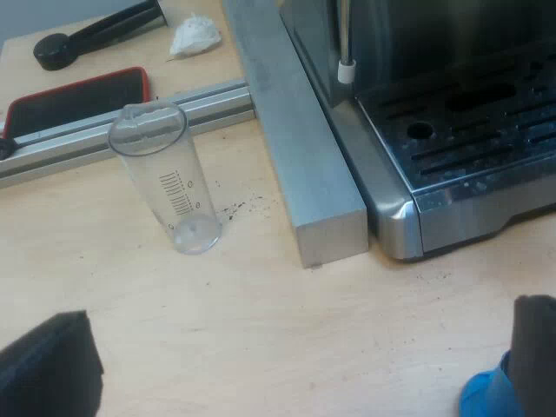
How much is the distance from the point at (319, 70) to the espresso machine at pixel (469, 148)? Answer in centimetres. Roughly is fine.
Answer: 15
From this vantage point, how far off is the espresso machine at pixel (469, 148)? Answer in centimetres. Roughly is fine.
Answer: 37
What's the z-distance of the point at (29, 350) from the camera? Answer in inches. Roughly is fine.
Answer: 4
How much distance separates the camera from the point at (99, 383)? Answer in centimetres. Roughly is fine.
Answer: 12
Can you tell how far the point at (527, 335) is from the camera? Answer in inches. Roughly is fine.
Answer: 4
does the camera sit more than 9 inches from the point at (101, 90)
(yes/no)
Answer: Yes
